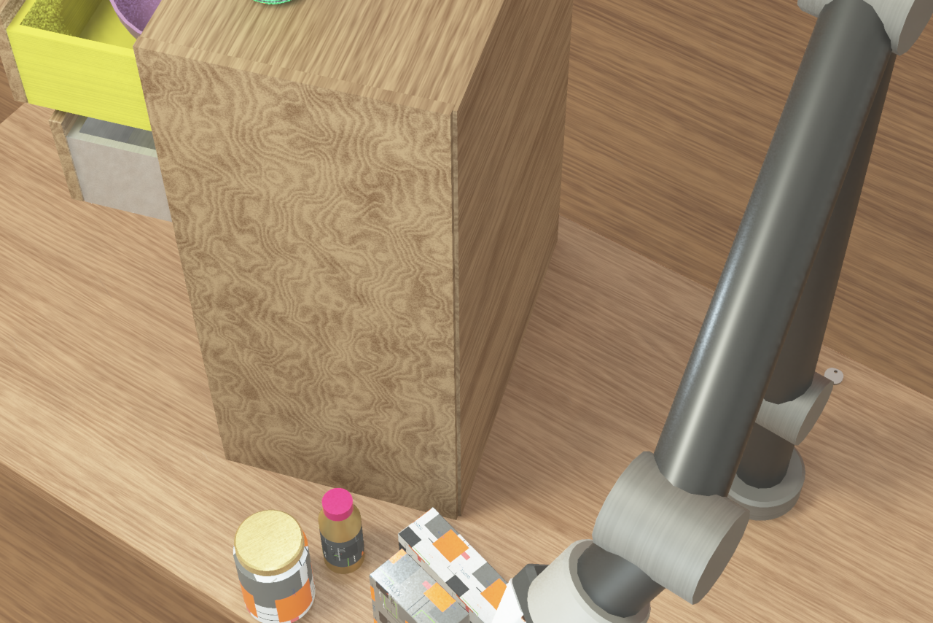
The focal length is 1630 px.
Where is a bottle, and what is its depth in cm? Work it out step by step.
Location: (341, 532)
Edges: (320, 533), (361, 528)
Size in pixels = √((361 − 320)² + (533 − 528)²) = 41 px
True size ≈ 4.1 cm
Depth = focal length × true size ÷ size in pixels = 1630 × 4.1 ÷ 41 = 163.0 cm
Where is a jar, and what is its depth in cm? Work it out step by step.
Location: (274, 567)
Edges: (237, 573), (310, 561)
Size in pixels = √((310 − 237)² + (573 − 561)²) = 74 px
True size ≈ 7.0 cm
Depth = focal length × true size ÷ size in pixels = 1630 × 7.0 ÷ 74 = 154.2 cm
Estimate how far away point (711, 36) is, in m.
3.36
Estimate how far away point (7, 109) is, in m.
3.24
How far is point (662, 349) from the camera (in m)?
1.83
